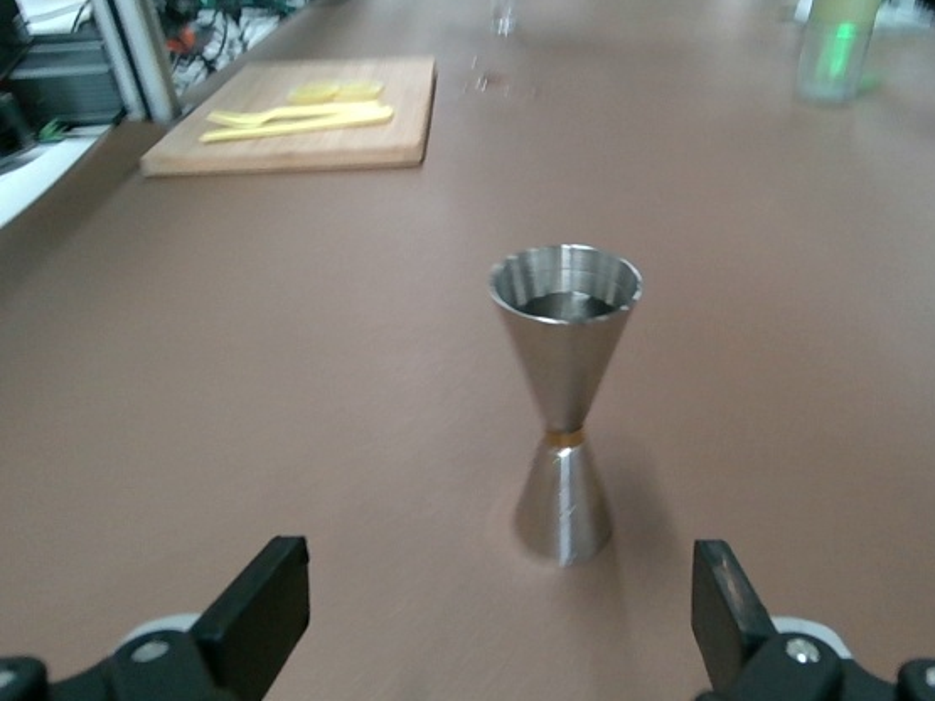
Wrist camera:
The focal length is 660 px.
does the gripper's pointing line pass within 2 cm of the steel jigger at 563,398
No

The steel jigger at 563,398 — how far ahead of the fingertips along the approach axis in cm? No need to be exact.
6

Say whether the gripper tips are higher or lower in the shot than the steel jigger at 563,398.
Lower

